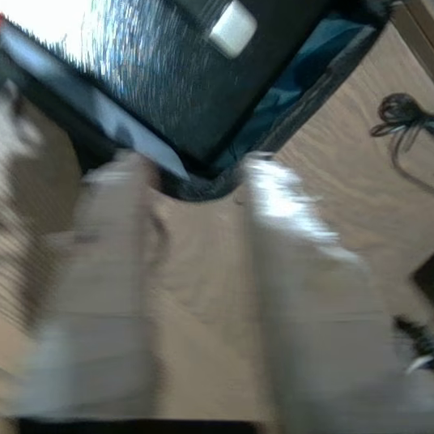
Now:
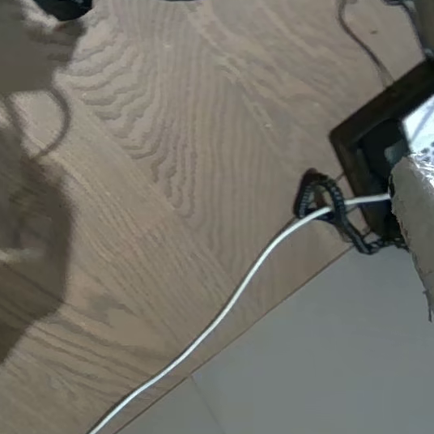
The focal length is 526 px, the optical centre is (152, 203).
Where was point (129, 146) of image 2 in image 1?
[199, 312]
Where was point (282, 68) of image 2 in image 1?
[344, 220]
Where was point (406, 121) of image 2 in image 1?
out of view
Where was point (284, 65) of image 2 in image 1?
[346, 217]
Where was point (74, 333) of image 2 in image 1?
out of view
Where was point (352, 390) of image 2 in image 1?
out of view
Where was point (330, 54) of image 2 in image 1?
[394, 200]
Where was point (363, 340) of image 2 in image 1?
out of view
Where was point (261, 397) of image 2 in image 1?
out of view
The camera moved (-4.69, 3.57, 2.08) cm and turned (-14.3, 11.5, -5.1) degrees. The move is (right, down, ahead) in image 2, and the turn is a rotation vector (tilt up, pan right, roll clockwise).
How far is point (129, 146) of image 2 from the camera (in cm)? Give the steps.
In image 1: (199, 312)
Lens distortion: small
Without the rotation = (199, 312) rotated by (14.3, -11.5, 5.1) degrees = (89, 178)
Parallax in x = 89 - 129 = -40 px
Pixels from centre = 89 - 152 = -63 px
Depth = (focal length × move right - pixels from centre × move ahead) / parallax = (526 × (-4.69) - (-63) × 2.08) / (-40) = (-2466.94 - (-131.04)) / (-40) = -2335.9 / (-40) = 58.4 cm
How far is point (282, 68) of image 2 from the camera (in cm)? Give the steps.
In image 1: (344, 220)
Lens distortion: small
Without the rotation = (344, 220) rotated by (14.3, -11.5, 5.1) degrees = (237, 101)
Parallax in x = 237 - 282 = -45 px
Pixels from centre = 237 - 152 = 85 px
Depth = (focal length × move right - pixels from centre × move ahead) / parallax = (526 × (-4.69) - 85 × 2.08) / (-45) = (-2466.94 - 176.8) / (-45) = -2643.74 / (-45) = 58.7 cm
